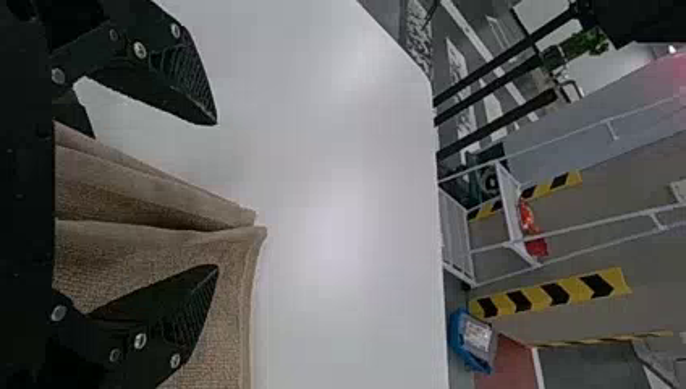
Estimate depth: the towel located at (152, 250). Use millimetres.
227 millimetres
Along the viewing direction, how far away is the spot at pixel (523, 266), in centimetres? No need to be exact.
194 centimetres
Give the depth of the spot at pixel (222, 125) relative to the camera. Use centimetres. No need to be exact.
33 centimetres
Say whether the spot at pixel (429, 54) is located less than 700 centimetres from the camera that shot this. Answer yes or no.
yes
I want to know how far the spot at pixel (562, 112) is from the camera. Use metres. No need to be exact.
2.30 metres
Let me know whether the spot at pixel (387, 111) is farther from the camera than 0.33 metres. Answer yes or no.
yes
